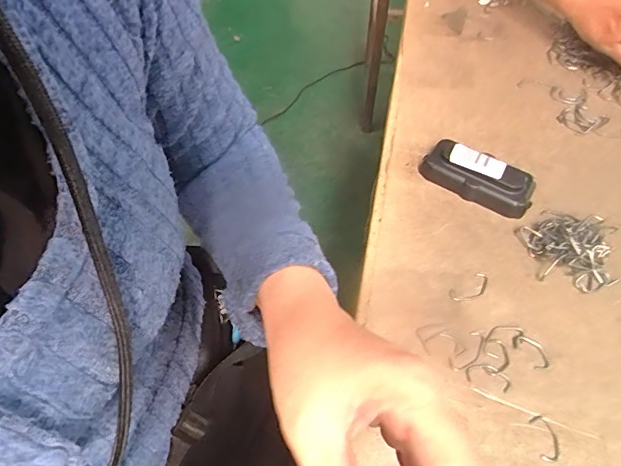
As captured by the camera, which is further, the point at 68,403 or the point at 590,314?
the point at 590,314

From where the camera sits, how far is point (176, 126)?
0.250m

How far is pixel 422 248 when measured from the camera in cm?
39.8

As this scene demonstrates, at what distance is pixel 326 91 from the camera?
1704 millimetres

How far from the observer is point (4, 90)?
14.1 centimetres

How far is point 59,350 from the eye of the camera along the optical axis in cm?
15.8

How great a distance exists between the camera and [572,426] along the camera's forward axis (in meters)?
0.317

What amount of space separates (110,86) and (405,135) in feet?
1.184

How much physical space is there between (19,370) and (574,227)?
430 millimetres

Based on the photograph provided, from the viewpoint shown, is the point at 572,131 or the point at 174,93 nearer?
the point at 174,93

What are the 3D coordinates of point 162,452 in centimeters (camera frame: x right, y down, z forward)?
(-9.6, 14.2, 27.5)

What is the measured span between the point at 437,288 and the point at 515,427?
0.396ft

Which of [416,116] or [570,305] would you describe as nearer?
[570,305]

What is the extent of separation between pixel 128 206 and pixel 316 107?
1677mm

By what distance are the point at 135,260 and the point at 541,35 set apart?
0.641m

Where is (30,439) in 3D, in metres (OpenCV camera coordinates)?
(-0.099, 0.073, 0.150)

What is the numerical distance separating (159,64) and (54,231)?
0.101m

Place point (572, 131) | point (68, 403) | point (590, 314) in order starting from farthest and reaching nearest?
point (572, 131) > point (590, 314) > point (68, 403)

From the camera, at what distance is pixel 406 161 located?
1.505ft

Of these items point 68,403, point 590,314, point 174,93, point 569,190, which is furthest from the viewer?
point 569,190

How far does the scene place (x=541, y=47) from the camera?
1.890ft

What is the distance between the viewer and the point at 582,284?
1.236 ft

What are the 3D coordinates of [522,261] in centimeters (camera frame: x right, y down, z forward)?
(19.7, 2.6, 39.4)
